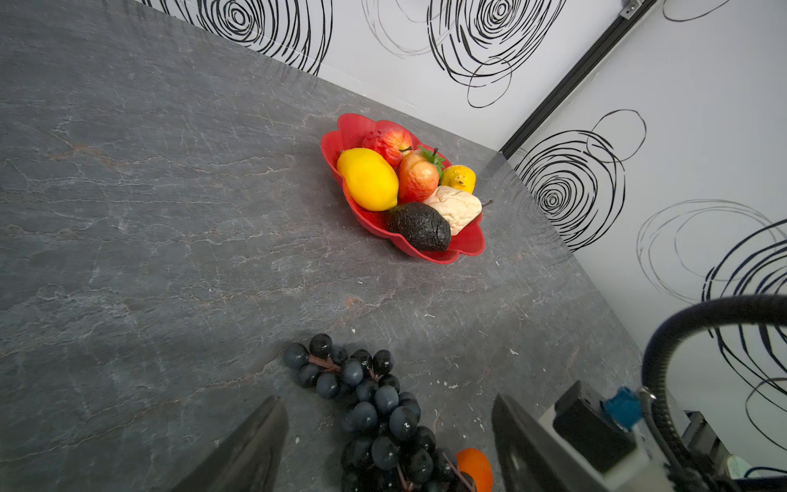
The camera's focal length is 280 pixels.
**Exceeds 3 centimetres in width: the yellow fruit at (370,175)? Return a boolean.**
true

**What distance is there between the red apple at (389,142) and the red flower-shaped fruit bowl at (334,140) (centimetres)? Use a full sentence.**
Between the red apple at (389,142) and the red flower-shaped fruit bowl at (334,140), the distance is 7.1 centimetres.

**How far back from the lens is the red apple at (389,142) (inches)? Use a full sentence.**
The red apple at (389,142) has a depth from the camera of 14.2 inches.

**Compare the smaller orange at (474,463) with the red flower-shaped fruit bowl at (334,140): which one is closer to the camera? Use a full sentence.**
Comparing the smaller orange at (474,463) and the red flower-shaped fruit bowl at (334,140), the smaller distance from the camera belongs to the smaller orange.

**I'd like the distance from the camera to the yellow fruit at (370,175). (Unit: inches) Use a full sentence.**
From where the picture was taken, the yellow fruit at (370,175) is about 12.8 inches away.

